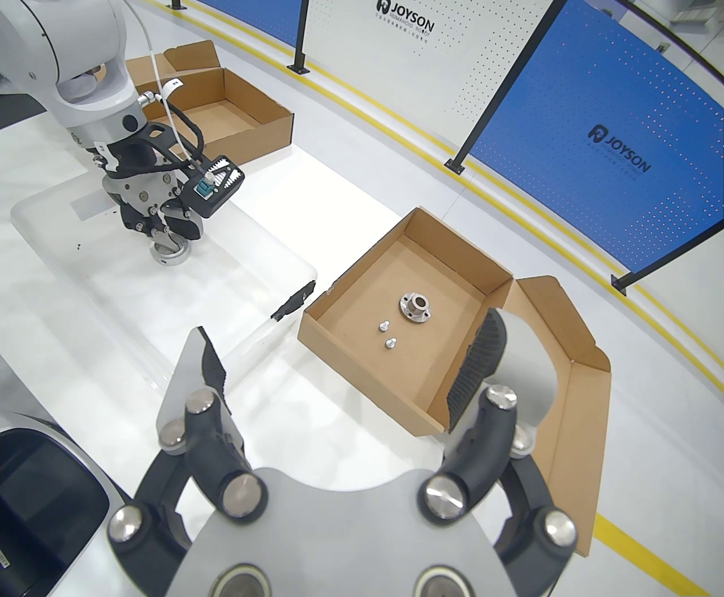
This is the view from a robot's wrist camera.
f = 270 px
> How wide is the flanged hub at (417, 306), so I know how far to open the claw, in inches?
I'd say 1.9 in.
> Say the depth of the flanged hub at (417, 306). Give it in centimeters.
I'd estimate 43.3 cm.
